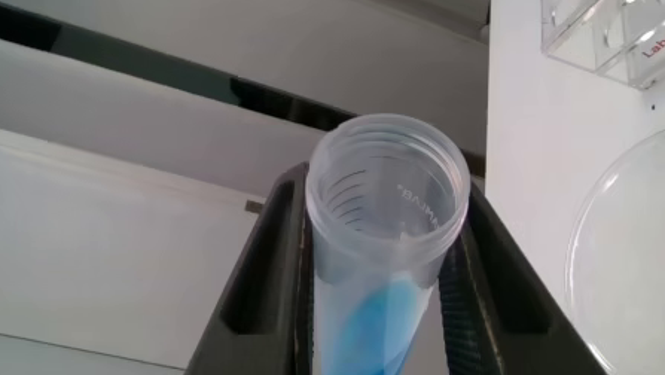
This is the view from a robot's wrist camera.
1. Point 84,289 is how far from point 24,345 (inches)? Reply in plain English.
distance from point 24,345 to point 84,289 is roughly 7.4 inches
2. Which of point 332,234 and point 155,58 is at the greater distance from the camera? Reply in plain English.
For point 332,234 versus point 155,58, the deeper object is point 155,58.
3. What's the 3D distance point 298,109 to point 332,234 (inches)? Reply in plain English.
Point 298,109 and point 332,234 are 62.1 inches apart.
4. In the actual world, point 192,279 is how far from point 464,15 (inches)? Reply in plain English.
Measured point to point, point 192,279 and point 464,15 are 68.3 inches apart.
